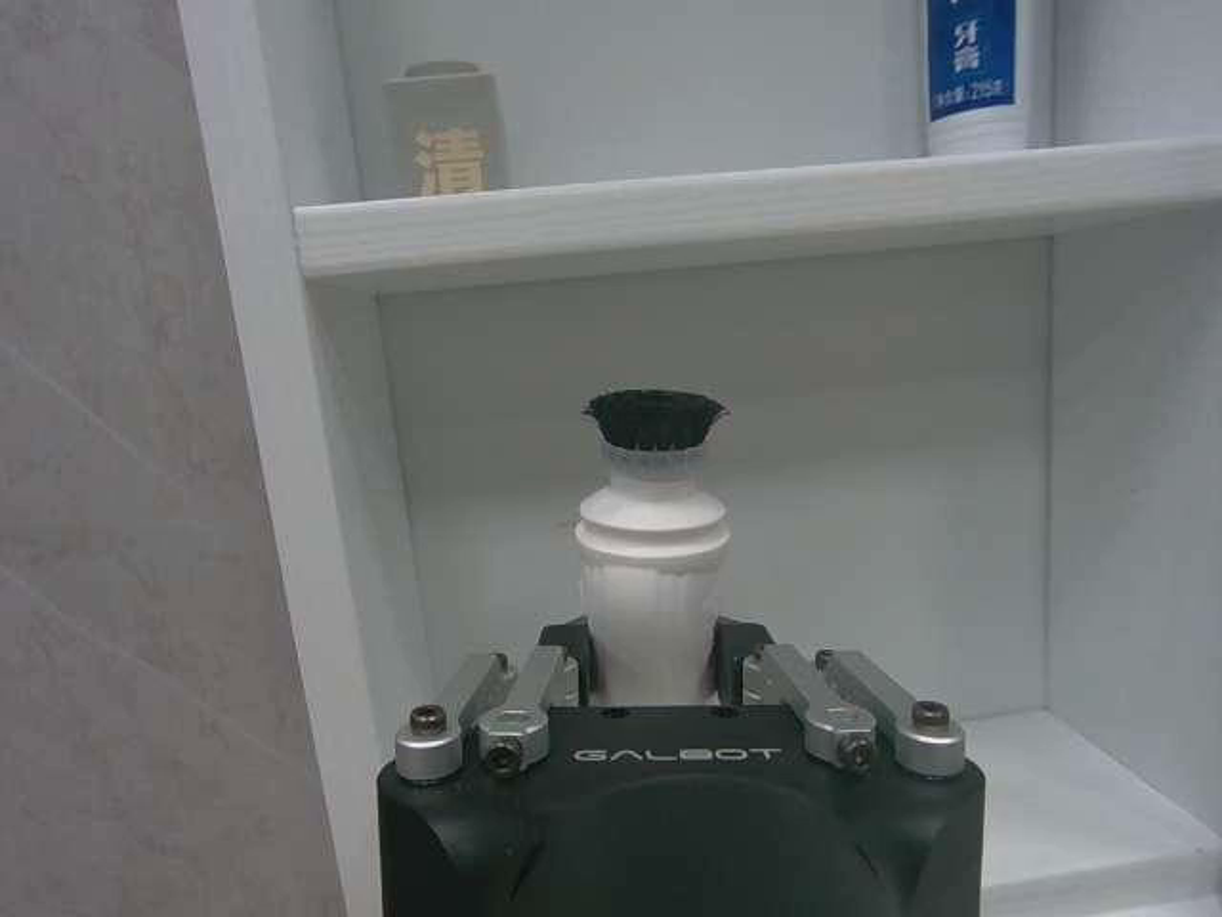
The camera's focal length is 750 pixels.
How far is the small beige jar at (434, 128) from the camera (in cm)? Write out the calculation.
True size ≈ 3.1 cm
Endpoints: (391, 132), (501, 123)
Apparent size = √((501 - 391)² + (132 - 123)²) = 110 px
Distance = focal length · true size / apparent size = 750 · 3.1 / 110 = 21.1 cm
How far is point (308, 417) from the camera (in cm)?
18.2
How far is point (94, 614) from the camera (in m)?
0.278
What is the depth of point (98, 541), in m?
0.273
